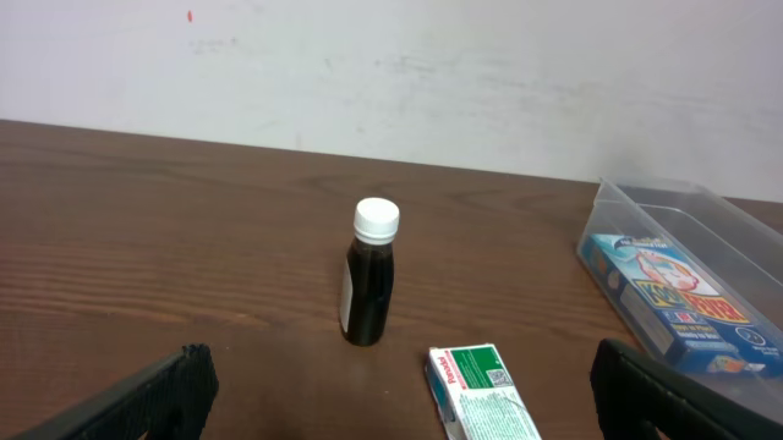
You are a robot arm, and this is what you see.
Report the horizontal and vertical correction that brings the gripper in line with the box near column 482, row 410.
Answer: 5.5 centimetres right, 13.8 centimetres down.
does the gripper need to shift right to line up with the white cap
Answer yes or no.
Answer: No.
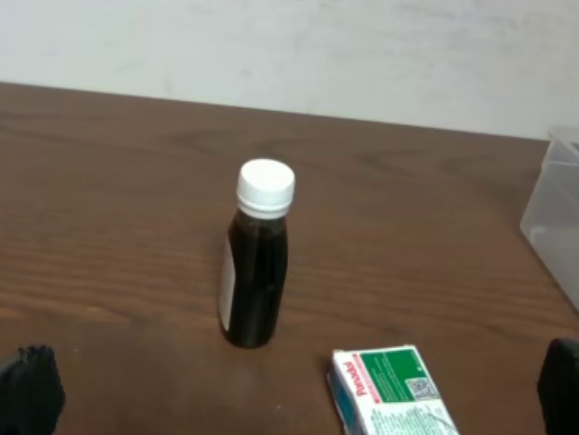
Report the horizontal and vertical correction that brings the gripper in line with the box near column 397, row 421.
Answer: 5.5 centimetres right, 13.7 centimetres down.
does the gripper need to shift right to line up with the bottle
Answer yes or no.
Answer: No.
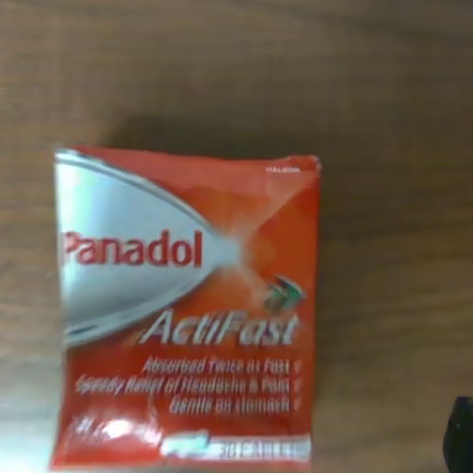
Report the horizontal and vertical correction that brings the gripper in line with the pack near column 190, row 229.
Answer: 0.5 centimetres left, 2.8 centimetres up.
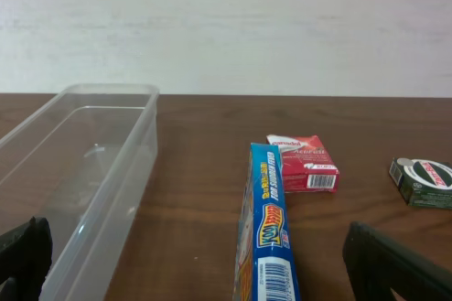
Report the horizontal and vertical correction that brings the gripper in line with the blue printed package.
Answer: 3.4 centimetres right, 5.3 centimetres down.
